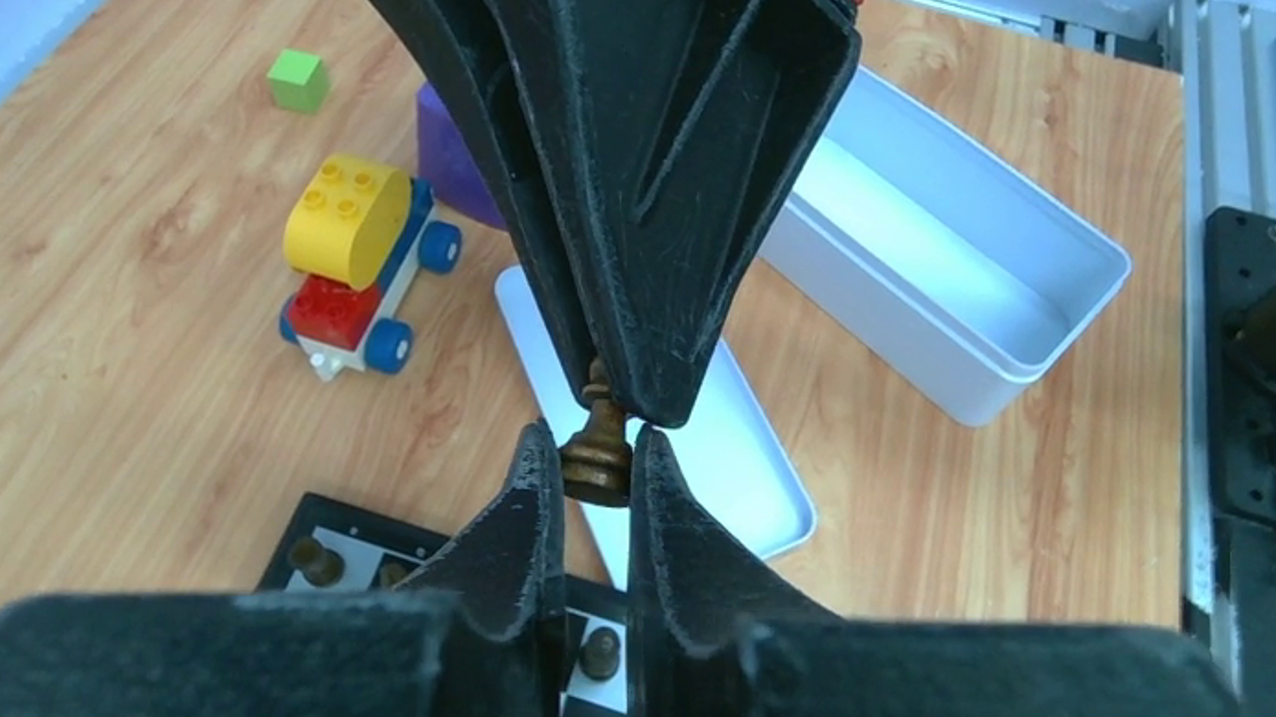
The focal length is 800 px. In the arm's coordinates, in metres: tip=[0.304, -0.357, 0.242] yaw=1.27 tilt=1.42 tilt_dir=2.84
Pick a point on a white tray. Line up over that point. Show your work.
White tray: at (741, 475)
Where the gripper would land: (604, 445)
Offset right in the picture ≈ 0.064 m
Offset up in the picture ≈ 0.085 m, ignoring height (the point only appears below the landing spot because of the viewpoint)
Picture right, in the arm's axes = (cos(yaw), sin(yaw)) = (cos(1.27), sin(1.27)) = (0.296, 0.955)
Picture up, in the arm's axes = (-sin(yaw), cos(yaw)) = (-0.955, 0.296)
Move = offset right * picture right + offset up * picture up = 0.064 * (0.296, 0.955) + 0.085 * (-0.955, 0.296) = (-0.062, 0.086) m
New position = tip + move = (0.304, -0.357) + (-0.062, 0.086) = (0.242, -0.271) m
Length of the move = sqrt((-0.062)^2 + 0.086^2) = 0.106 m
Lined up to begin with (within 0.02 m)? 0.106 >= 0.02, so no
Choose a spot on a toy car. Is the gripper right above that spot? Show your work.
Toy car: at (366, 234)
Where the gripper would land: (604, 445)
Offset right in the picture ≈ -0.110 m
Offset up in the picture ≈ 0.165 m
Picture right, in the arm's axes = (cos(yaw), sin(yaw)) = (cos(1.27), sin(1.27)) = (0.296, 0.955)
Picture up, in the arm's axes = (-sin(yaw), cos(yaw)) = (-0.955, 0.296)
Move = offset right * picture right + offset up * picture up = -0.110 * (0.296, 0.955) + 0.165 * (-0.955, 0.296) = (-0.190, -0.056) m
New position = tip + move = (0.304, -0.357) + (-0.190, -0.056) = (0.114, -0.413) m
Length of the move = sqrt((-0.190)^2 + (-0.056)^2) = 0.198 m
Lined up (within 0.02 m)? 0.198 >= 0.02, so no
